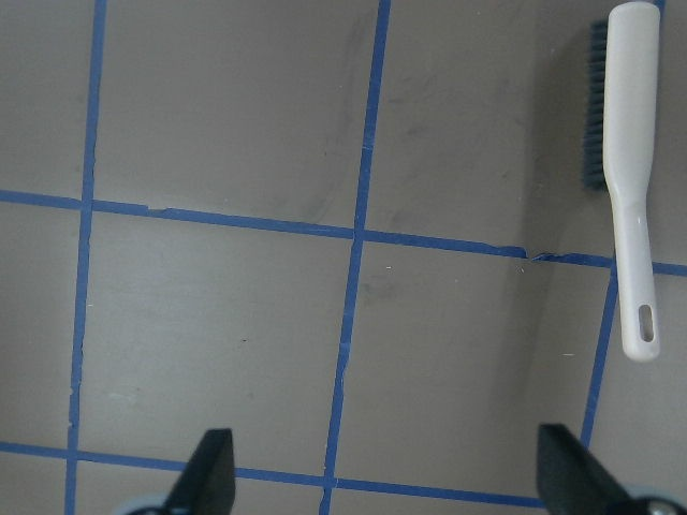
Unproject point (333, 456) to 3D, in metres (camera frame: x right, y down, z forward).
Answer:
(-0.016, 0.194, 0.476)

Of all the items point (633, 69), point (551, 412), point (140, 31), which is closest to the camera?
point (633, 69)

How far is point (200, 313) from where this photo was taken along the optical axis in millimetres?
459

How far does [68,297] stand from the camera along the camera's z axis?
456 millimetres

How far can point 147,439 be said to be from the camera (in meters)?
0.473

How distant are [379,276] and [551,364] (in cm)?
18.3

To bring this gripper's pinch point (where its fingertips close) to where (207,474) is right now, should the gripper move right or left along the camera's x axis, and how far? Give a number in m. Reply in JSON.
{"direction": "left", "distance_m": 0.045}

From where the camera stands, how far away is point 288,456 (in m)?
0.475

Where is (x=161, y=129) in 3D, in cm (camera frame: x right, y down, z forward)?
(-16.6, -11.1, 43.9)

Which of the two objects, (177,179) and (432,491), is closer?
(177,179)

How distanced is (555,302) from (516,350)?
0.057 m

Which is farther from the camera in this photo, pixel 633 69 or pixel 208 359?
pixel 208 359

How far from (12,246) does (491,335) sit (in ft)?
1.467

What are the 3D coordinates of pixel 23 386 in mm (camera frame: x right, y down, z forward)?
(-308, 125, 466)

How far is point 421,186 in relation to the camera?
44.7cm

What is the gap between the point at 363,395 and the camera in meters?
0.469

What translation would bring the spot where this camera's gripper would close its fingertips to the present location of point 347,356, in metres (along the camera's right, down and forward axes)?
(-0.013, 0.036, 0.305)

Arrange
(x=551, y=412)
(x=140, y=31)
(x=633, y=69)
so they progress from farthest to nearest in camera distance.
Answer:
(x=551, y=412) → (x=140, y=31) → (x=633, y=69)

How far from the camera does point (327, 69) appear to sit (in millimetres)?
434

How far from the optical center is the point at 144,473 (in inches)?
18.76

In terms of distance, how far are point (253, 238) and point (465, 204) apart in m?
0.194

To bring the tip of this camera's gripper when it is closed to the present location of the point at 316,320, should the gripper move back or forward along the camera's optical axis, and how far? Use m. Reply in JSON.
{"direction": "forward", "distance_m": 0.301}

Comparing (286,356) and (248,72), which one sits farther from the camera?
(286,356)

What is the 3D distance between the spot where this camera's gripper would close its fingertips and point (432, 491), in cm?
37.0

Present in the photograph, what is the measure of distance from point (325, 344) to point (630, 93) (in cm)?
32.9

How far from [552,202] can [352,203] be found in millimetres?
181

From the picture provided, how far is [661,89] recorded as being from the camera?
43.7 centimetres
